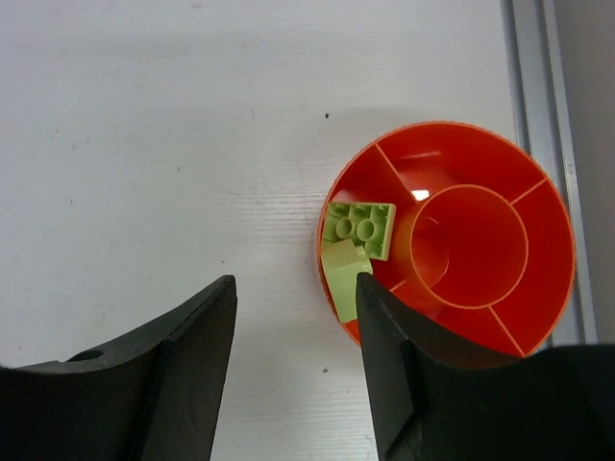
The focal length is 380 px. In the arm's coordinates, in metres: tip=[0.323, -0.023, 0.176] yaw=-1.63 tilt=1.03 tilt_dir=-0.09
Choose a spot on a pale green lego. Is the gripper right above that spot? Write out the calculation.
Pale green lego: at (344, 259)
Going straight down, the gripper lands at: (294, 287)
Error right in the picture ≈ 0.025 m
Error up in the picture ≈ 0.013 m
Picture right, in the arm's axes = (cos(yaw), sin(yaw)) = (cos(-1.63), sin(-1.63)) = (-0.059, -0.998)
Picture up, in the arm's axes = (-sin(yaw), cos(yaw)) = (0.998, -0.059)
Move = error right · picture right + error up · picture up = 0.025 · (-0.059, -0.998) + 0.013 · (0.998, -0.059) = (0.011, -0.026) m
New position = tip + move = (0.323, -0.023) + (0.011, -0.026) = (0.334, -0.049) m
Length of the move = √(0.011² + (-0.026)²) = 0.028 m
Lined up (within 0.02 m)? 0.028 ≥ 0.02, so no
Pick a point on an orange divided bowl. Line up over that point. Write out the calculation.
Orange divided bowl: at (481, 261)
Going straight down, the gripper lands at: (294, 287)
Error right in the picture ≈ 0.116 m
Error up in the picture ≈ 0.013 m
Picture right, in the arm's axes = (cos(yaw), sin(yaw)) = (cos(-1.63), sin(-1.63)) = (-0.059, -0.998)
Picture up, in the arm's axes = (-sin(yaw), cos(yaw)) = (0.998, -0.059)
Move = error right · picture right + error up · picture up = 0.116 · (-0.059, -0.998) + 0.013 · (0.998, -0.059) = (0.006, -0.117) m
New position = tip + move = (0.323, -0.023) + (0.006, -0.117) = (0.329, -0.140) m
Length of the move = √(0.006² + (-0.117)²) = 0.117 m
Already lined up (within 0.02 m)? 0.117 ≥ 0.02, so no
